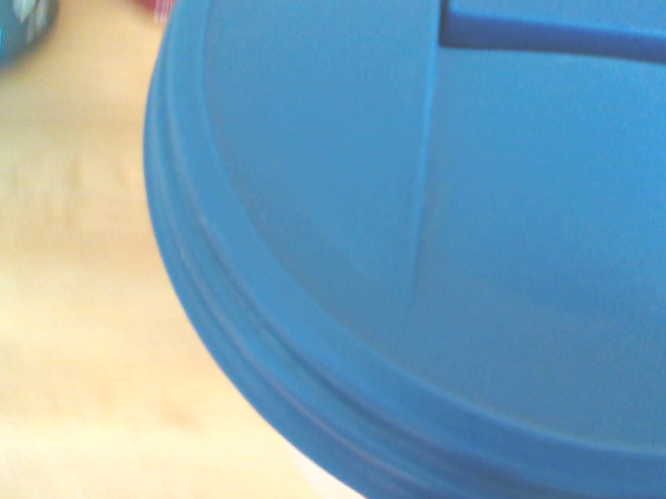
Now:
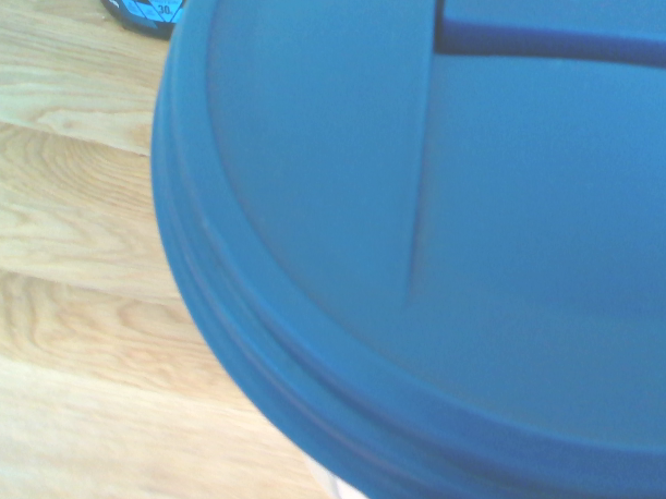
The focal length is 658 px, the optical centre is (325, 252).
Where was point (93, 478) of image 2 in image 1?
out of view
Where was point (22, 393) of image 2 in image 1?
out of view
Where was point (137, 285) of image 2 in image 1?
out of view
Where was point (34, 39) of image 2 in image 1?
out of view
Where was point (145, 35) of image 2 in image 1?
out of view
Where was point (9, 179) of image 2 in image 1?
out of view
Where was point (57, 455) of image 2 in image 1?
out of view
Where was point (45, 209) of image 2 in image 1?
out of view
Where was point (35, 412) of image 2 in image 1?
out of view
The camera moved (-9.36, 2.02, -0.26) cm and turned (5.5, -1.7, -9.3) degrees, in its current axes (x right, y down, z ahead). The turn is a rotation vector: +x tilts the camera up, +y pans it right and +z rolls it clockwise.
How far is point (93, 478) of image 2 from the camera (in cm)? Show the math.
Match in image 1: out of view, so can't triangulate
Depth by eye ≈ 35.8 cm
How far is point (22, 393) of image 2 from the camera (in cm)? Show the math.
Match in image 1: out of view, so can't triangulate
Depth by eye ≈ 37.5 cm
